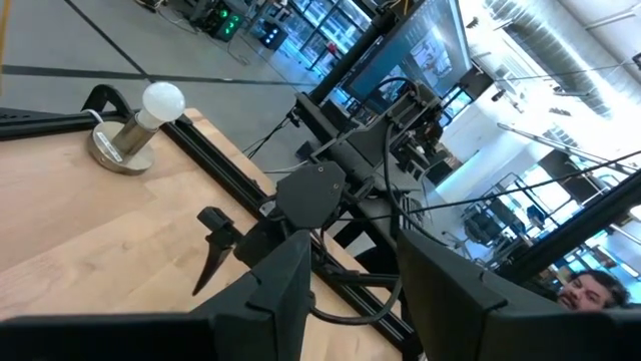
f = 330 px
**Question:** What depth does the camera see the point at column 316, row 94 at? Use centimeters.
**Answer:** ~116 centimeters

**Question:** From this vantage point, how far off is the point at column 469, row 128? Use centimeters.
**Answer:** ~506 centimeters

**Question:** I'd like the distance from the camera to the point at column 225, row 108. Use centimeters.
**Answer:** ~315 centimeters

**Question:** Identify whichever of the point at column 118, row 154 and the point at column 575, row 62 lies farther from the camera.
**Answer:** The point at column 575, row 62

